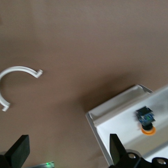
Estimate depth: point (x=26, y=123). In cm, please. 53.8
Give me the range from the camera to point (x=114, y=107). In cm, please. 59.3
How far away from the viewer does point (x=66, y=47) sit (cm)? 46.7
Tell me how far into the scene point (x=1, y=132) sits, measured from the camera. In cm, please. 52.3
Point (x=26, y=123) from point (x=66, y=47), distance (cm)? 34.0
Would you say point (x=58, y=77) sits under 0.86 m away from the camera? yes
